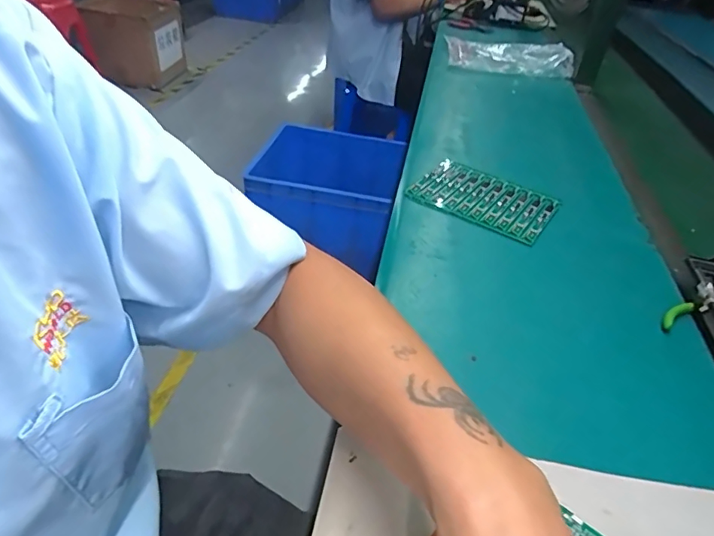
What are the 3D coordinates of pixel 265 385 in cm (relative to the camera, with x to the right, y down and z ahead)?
(-23.0, 29.4, 125.1)

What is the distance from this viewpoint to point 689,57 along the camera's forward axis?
133.2 cm

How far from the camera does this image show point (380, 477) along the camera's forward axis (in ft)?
1.023

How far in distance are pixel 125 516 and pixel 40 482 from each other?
0.462 ft

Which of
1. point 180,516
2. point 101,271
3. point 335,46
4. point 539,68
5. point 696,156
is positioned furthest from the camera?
point 335,46

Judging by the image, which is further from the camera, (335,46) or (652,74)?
(335,46)

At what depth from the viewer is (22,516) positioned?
28.0cm

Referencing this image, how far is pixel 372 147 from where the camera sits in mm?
1660

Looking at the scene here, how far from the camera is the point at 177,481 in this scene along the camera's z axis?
463 mm

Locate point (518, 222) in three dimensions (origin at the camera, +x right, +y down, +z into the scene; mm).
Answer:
(185, -52, 557)

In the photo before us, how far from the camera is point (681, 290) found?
48.5 cm

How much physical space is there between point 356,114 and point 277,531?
1.635 m

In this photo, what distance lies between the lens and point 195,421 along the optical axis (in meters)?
1.207

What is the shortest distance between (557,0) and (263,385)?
1.372 meters

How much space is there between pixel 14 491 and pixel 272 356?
1.009 metres

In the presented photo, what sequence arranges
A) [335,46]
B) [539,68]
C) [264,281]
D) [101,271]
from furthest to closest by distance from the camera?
[335,46] → [539,68] → [264,281] → [101,271]

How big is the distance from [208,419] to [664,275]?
3.432 ft

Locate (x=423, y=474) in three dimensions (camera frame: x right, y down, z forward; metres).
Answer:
(0.028, 0.087, 0.206)

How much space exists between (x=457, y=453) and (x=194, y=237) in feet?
0.626

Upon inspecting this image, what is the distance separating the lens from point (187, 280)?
30.8 cm

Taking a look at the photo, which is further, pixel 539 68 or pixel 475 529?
pixel 539 68

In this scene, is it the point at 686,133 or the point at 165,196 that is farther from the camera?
the point at 686,133

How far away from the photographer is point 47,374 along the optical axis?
0.260 meters
